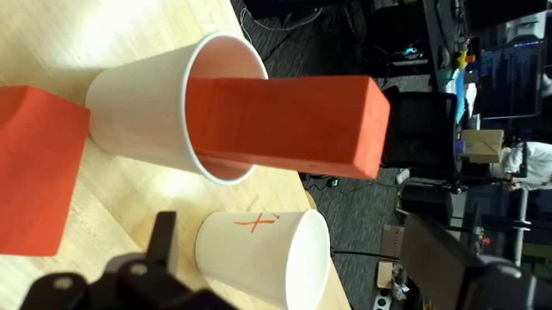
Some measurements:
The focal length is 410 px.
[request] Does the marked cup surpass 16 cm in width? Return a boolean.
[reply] False
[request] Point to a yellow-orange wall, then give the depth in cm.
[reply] I don't see a yellow-orange wall.
